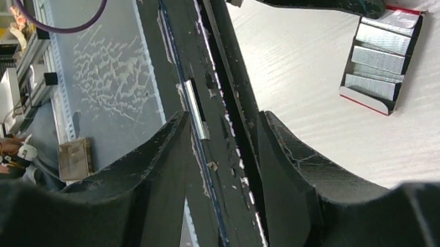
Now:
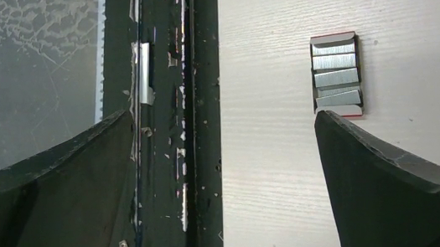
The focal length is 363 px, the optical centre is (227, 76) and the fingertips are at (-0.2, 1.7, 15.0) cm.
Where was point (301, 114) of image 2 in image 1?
[338, 115]
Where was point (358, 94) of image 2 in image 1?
[394, 87]
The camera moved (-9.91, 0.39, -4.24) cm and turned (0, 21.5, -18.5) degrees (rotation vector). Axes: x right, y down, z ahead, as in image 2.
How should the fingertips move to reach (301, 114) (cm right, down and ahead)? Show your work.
Same point in image 1: (338, 115)
Lens distortion: small
Without the rotation = (338, 115) rotated by (0, -21.5, 18.5) degrees = (183, 124)
Disparity in x = 183 - 301 = -118 px
Pixels from centre = 183 - 227 = -44 px
Depth = (focal length * move right - pixels from centre * move ahead) / disparity = (363 * (-9.91) - (-44) * (-4.24)) / (-118) = (-3597.33 - 186.56) / (-118) = -3783.89 / (-118) = 32.1 cm
Right of the camera = (x - centre x) * depth / focal length = (301 - 227) * 32.1 / 363 = 6.5 cm
Down from the camera = (y - centre y) * depth / focal length = (114 - 76) * 32.1 / 363 = 3.4 cm
Offset = (right, down, depth) - fingertips = (6.5, 3.4, 32.1) - (-0.2, 1.7, 15.0) = (6.7, 1.7, 17.1) cm
Would closing now pinch that exact spot? no
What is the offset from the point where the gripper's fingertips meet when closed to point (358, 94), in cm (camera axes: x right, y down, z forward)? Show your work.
Same point in image 1: (394, 87)
Lens distortion: small
Without the rotation = (394, 87) rotated by (0, -21.5, 18.5) degrees = (239, 113)
Disparity in x = 239 - 358 = -119 px
Pixels from centre = 239 - 227 = 12 px
Depth = (focal length * move right - pixels from centre * move ahead) / disparity = (363 * (-9.91) - 12 * (-4.24)) / (-119) = (-3597.33 - (-50.88)) / (-119) = -3546.45 / (-119) = 29.8 cm
Right of the camera = (x - centre x) * depth / focal length = (358 - 227) * 29.8 / 363 = 10.8 cm
Down from the camera = (y - centre y) * depth / focal length = (94 - 76) * 29.8 / 363 = 1.5 cm
Offset = (right, down, depth) - fingertips = (10.8, 1.5, 29.8) - (-0.2, 1.7, 15.0) = (11.0, -0.2, 14.8) cm
Would closing now pinch that exact spot? no
